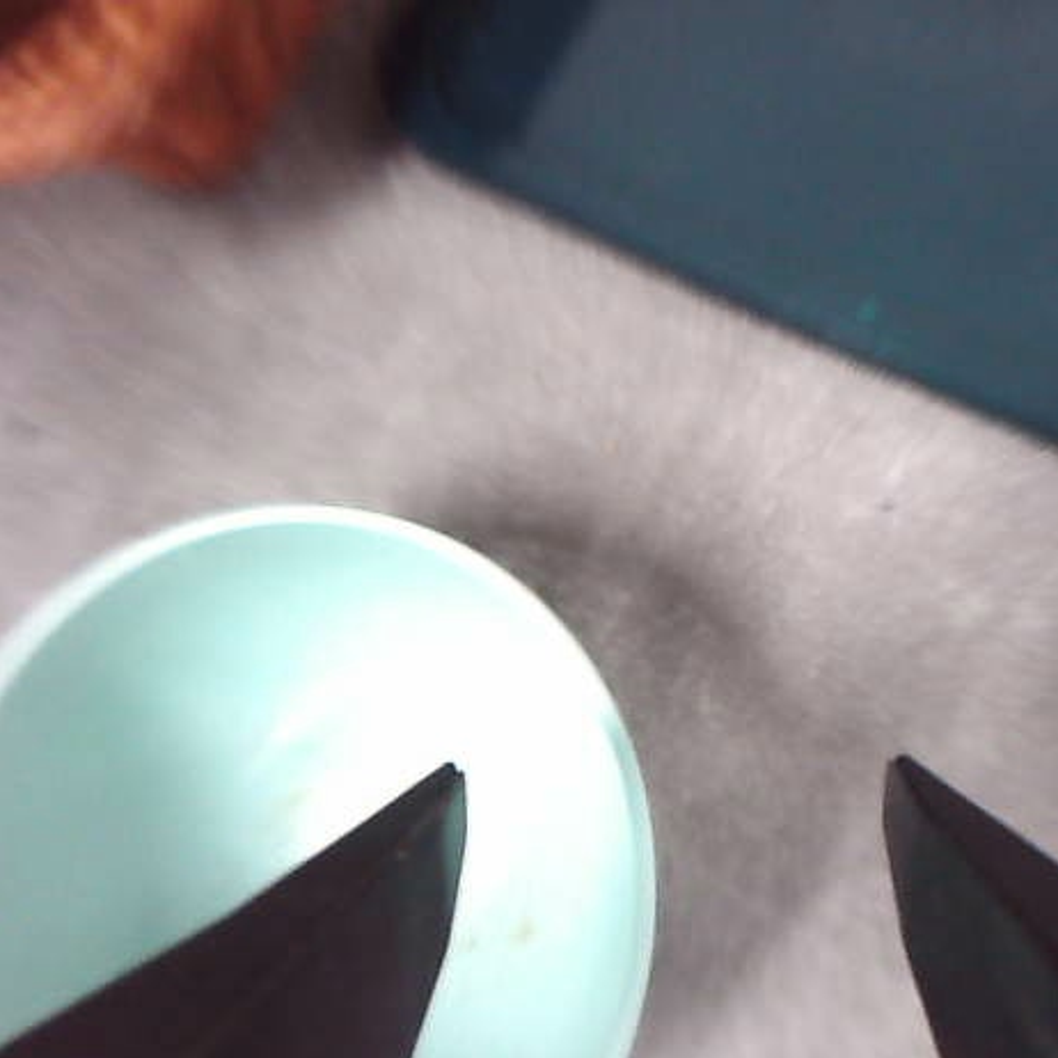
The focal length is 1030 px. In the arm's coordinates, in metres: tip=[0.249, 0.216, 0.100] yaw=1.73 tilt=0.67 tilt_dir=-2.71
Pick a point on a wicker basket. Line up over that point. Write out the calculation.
Wicker basket: pixel (163, 90)
Where the gripper would land: (762, 812)
Offset right in the picture: about -0.107 m
Offset up in the picture: about 0.133 m
Picture right, in the arm's axes = (cos(yaw), sin(yaw)) = (cos(1.73), sin(1.73)) = (-0.159, 0.987)
Picture up, in the arm's axes = (-sin(yaw), cos(yaw)) = (-0.987, -0.159)
Move = offset right * picture right + offset up * picture up = -0.107 * (-0.159, 0.987) + 0.133 * (-0.987, -0.159) = (-0.114, -0.127) m
Target = tip + move = (0.249, 0.216) + (-0.114, -0.127) = (0.135, 0.089) m
Distance to move = sqrt((-0.114)^2 + (-0.127)^2) = 0.171 m
Lined up before the move (within 0.02 m)? 0.171 >= 0.02, so no
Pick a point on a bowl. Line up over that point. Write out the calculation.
Bowl: pixel (255, 674)
Where the gripper would land: (762, 812)
Offset right in the picture: about -0.096 m
Offset up in the picture: about 0.026 m
Picture right, in the arm's axes = (cos(yaw), sin(yaw)) = (cos(1.73), sin(1.73)) = (-0.159, 0.987)
Picture up, in the arm's axes = (-sin(yaw), cos(yaw)) = (-0.987, -0.159)
Move = offset right * picture right + offset up * picture up = -0.096 * (-0.159, 0.987) + 0.026 * (-0.987, -0.159) = (-0.010, -0.099) m
Target = tip + move = (0.249, 0.216) + (-0.010, -0.099) = (0.239, 0.117) m
Distance to move = sqrt((-0.010)^2 + (-0.099)^2) = 0.100 m
Lined up before the move (within 0.02 m)? 0.100 >= 0.02, so no
